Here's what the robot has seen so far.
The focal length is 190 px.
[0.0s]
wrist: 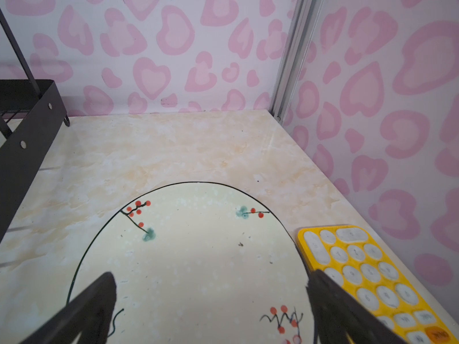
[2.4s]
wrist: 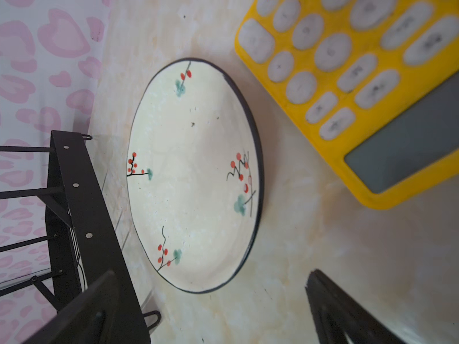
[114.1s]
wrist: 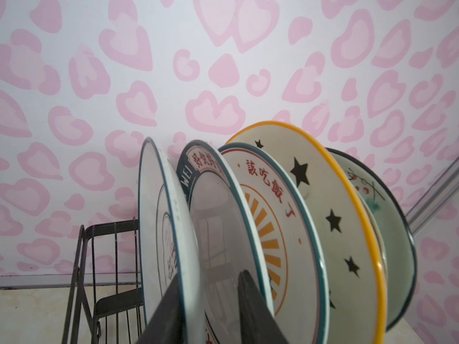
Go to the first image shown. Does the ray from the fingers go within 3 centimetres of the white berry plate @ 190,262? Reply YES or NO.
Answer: NO
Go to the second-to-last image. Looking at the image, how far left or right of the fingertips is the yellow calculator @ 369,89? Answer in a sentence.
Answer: To be in line with the yellow calculator @ 369,89, the fingertips should slide 7.2 centimetres to the right.
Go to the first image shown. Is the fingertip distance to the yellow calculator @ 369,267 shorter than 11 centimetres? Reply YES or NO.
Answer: NO
